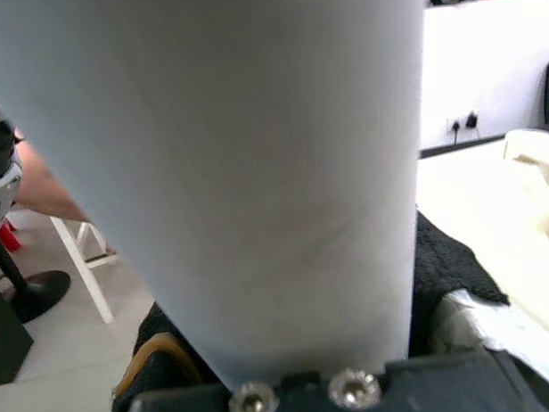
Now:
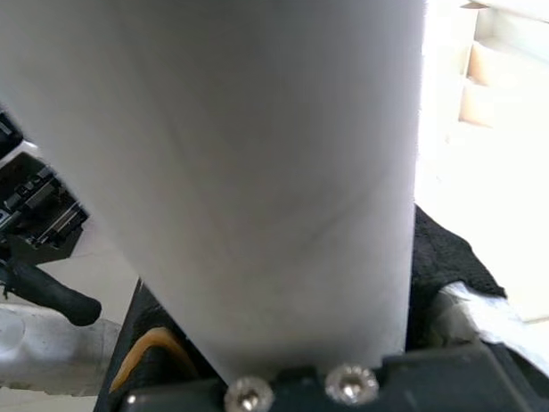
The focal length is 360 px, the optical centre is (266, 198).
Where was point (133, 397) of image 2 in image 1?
on the gripper
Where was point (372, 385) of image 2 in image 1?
moved
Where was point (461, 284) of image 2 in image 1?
moved
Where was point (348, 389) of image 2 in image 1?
moved
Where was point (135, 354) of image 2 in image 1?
on the gripper
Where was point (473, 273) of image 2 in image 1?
on the gripper
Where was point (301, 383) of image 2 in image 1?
on the gripper
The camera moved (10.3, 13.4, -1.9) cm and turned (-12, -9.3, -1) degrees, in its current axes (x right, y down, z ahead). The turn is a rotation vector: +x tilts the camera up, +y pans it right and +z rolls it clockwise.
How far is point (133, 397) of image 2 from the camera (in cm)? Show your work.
Same point in image 1: it moves with the camera, so can't triangulate
Depth by eye ≈ 6.2 cm
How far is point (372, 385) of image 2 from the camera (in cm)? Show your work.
Same point in image 1: it moved, so can't triangulate
Depth by eye ≈ 5.7 cm
